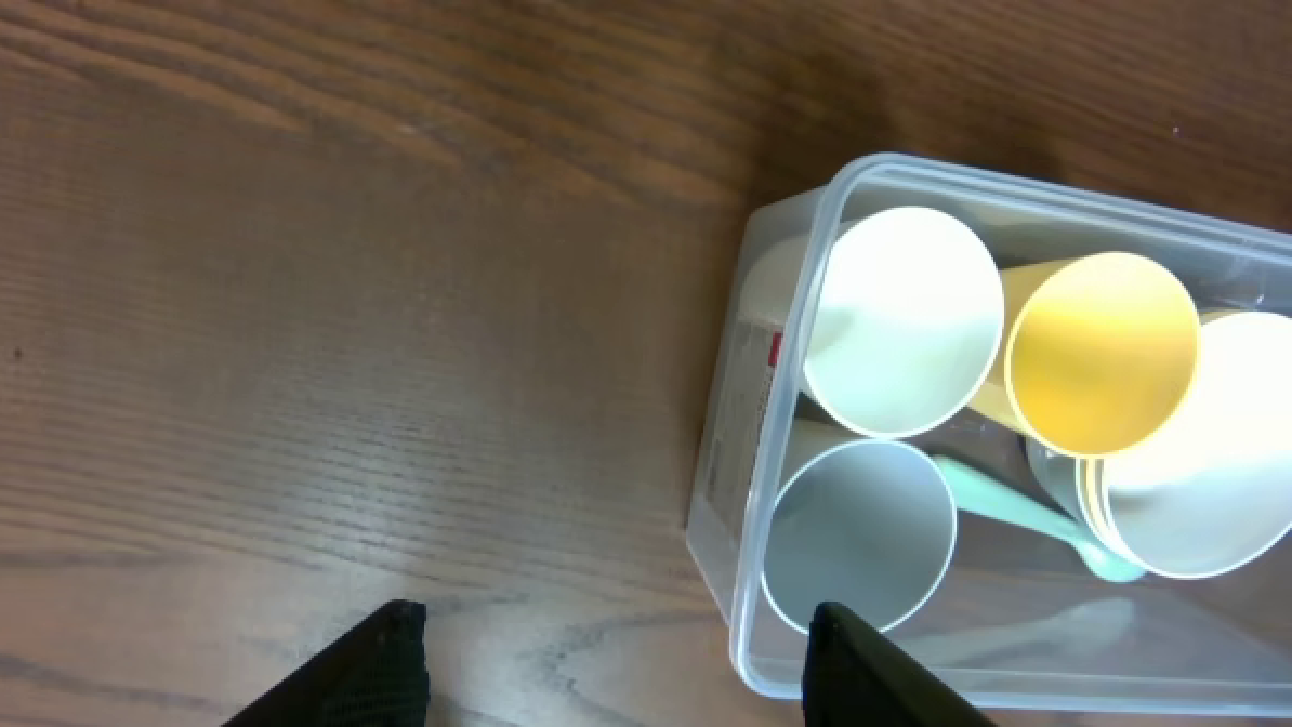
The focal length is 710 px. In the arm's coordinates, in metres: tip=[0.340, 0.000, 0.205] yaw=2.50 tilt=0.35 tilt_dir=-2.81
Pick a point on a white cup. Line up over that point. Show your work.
White cup: at (862, 533)
Where the gripper would land: (503, 383)
Gap right in the image ≈ 0.141 m
Gap up in the image ≈ -0.057 m
Image right, in the arm's axes = (cos(yaw), sin(yaw)) = (cos(2.50), sin(2.50)) = (-0.801, 0.598)
Image up, in the arm's axes = (-sin(yaw), cos(yaw)) = (-0.598, -0.801)
Move = gap right * image right + gap up * image up = 0.141 * (-0.801, 0.598) + (-0.057) * (-0.598, -0.801) = (-0.079, 0.130) m
New position = tip + move = (0.340, 0.000) + (-0.079, 0.130) = (0.261, 0.130) m
Distance to move = sqrt((-0.079)^2 + 0.130^2) = 0.152 m
Lined up to begin with (within 0.02 m)? 0.152 >= 0.02, so no
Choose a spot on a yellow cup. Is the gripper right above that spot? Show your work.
Yellow cup: at (1091, 375)
Where the gripper would land: (503, 383)
Gap right in the image ≈ 0.226 m
Gap up in the image ≈ 0.009 m
Image right, in the arm's axes = (cos(yaw), sin(yaw)) = (cos(2.50), sin(2.50)) = (-0.801, 0.598)
Image up, in the arm's axes = (-sin(yaw), cos(yaw)) = (-0.598, -0.801)
Move = gap right * image right + gap up * image up = 0.226 * (-0.801, 0.598) + 0.009 * (-0.598, -0.801) = (-0.186, 0.128) m
New position = tip + move = (0.340, 0.000) + (-0.186, 0.128) = (0.154, 0.128) m
Distance to move = sqrt((-0.186)^2 + 0.128^2) = 0.226 m
Lined up (within 0.02 m)? 0.226 >= 0.02, so no
